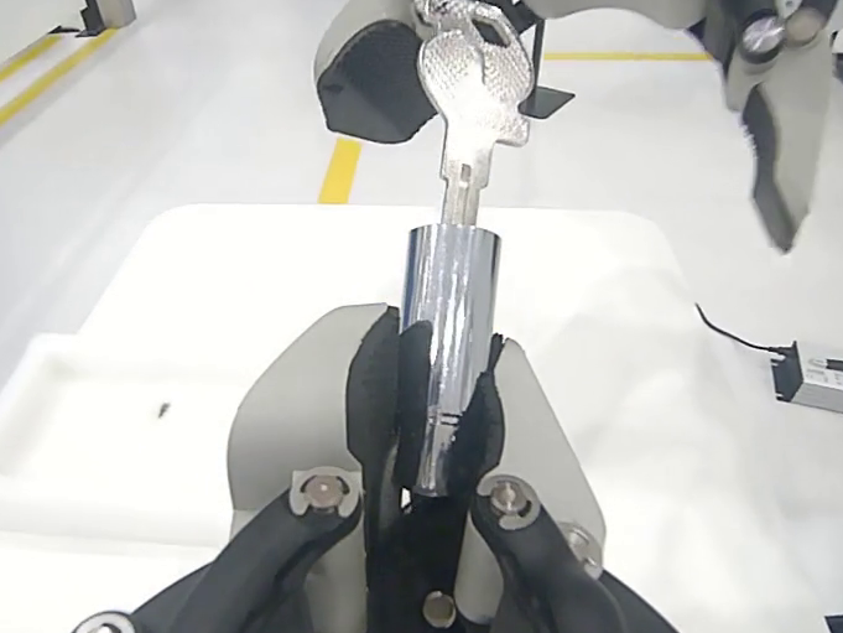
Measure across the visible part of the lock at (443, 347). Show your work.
Real span ≈ 5.2 cm
Edge pixels: (431, 488), (455, 224)
Span in the image = √((455 − 431)² + (488 − 224)²) = 265 px
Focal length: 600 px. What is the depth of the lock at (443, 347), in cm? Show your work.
Distance = focal length × real span ÷ span in the image = 600 × 5.2 ÷ 265 = 11.8 cm
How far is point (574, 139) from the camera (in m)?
2.209
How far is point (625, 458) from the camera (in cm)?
44.8
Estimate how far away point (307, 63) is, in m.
2.853
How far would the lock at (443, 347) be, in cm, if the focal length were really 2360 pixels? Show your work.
Distance = focal length × real span ÷ span in the image = 2360 × 5.2 ÷ 265 = 46.3 cm
